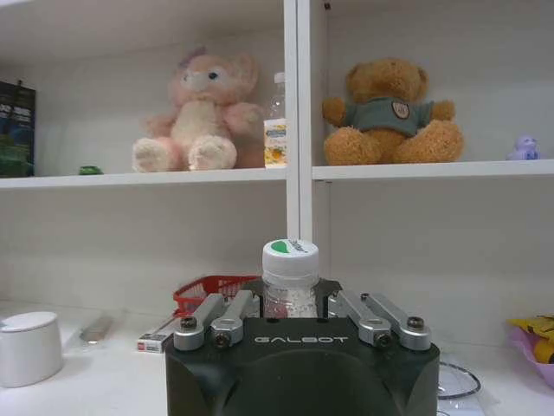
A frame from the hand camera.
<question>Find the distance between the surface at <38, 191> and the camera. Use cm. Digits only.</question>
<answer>94.6</answer>
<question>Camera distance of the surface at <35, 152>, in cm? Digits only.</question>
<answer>94.8</answer>
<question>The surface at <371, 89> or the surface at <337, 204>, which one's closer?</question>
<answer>surface at <371, 89></answer>
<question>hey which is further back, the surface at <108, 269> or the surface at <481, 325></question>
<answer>surface at <108, 269></answer>
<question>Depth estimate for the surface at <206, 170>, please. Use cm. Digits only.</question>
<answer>57.7</answer>
